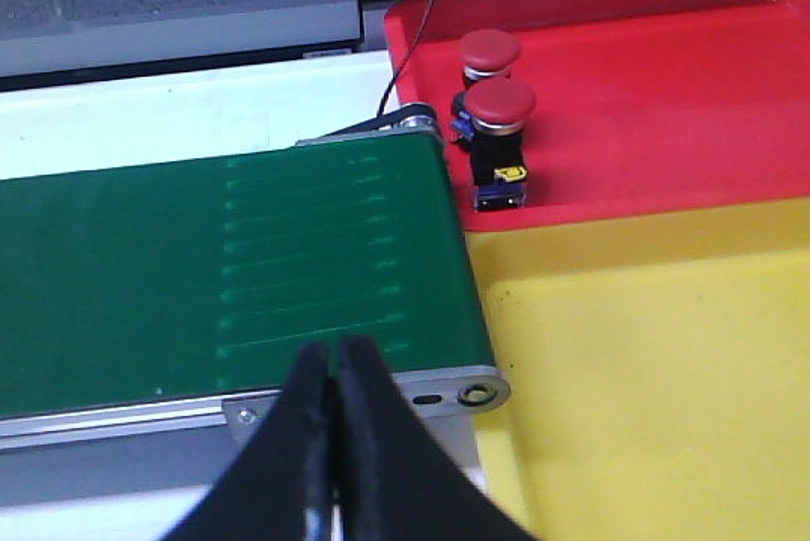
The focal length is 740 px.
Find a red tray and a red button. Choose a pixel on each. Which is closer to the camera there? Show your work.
Red tray: at (672, 74), depth ≈ 52.5 cm
Red button: at (502, 101), depth ≈ 39.9 cm
Compare the depths: 39.9 < 52.5
Answer: red button
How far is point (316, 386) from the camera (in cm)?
9.6
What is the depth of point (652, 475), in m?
0.322
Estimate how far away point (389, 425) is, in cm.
8.6
